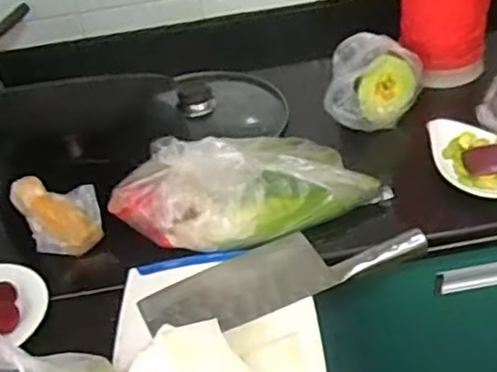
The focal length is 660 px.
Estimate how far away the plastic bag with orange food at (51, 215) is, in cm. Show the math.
Opposite edges: (12, 204), (98, 204)
True span ≈ 10.6 cm
Span in the image = 98 − 12 = 86 px
Distance from the camera = focal length × true span / span in the image = 660 × 10.6 / 86 = 81.3 cm
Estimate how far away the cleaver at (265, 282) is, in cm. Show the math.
Opposite edges: (152, 335), (416, 229)
True span ≈ 32.2 cm
Span in the image = √((416 − 152)² + (335 − 229)²) = 284 px
Distance from the camera = focal length × true span / span in the image = 660 × 32.2 / 284 = 74.8 cm
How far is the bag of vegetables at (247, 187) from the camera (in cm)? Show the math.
Opposite edges: (109, 196), (385, 198)
True span ≈ 32.2 cm
Span in the image = √((385 − 109)² + (198 − 196)²) = 276 px
Distance from the camera = focal length × true span / span in the image = 660 × 32.2 / 276 = 77.0 cm
